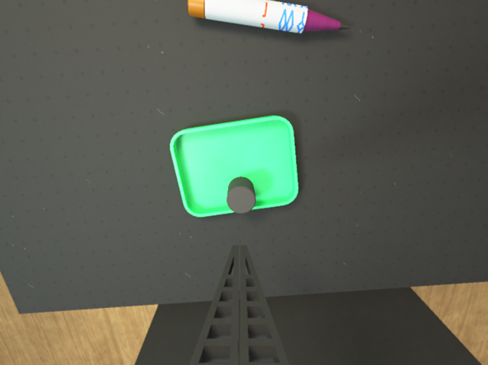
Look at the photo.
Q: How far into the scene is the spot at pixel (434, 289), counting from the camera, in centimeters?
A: 112.8 cm
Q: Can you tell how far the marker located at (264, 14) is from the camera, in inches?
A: 7.4 in
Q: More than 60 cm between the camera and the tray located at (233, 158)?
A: no
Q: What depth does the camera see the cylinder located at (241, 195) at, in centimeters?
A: 21.6 cm
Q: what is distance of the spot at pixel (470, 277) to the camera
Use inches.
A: 11.4 in
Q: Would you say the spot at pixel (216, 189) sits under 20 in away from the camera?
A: yes
